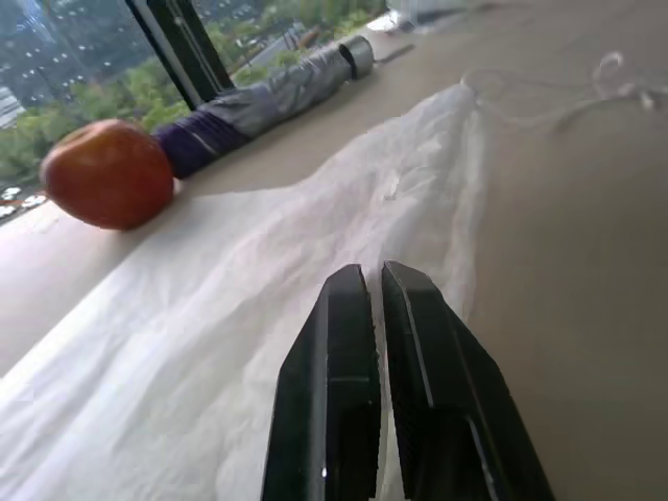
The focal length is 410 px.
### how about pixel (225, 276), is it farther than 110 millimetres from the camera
Yes.

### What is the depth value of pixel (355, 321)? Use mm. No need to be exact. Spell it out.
Seventy millimetres.

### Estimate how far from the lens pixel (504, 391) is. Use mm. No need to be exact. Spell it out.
Sixty-one millimetres.

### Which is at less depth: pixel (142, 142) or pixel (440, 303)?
Pixel (440, 303).

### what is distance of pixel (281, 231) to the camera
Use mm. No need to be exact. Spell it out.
Two hundred twenty-nine millimetres.

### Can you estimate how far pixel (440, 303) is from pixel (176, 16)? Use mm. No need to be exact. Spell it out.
Seven hundred fifty-six millimetres.

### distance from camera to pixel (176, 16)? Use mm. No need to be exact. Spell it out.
Six hundred fifty-nine millimetres.

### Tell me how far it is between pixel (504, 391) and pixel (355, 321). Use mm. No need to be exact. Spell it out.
Twenty-five millimetres.

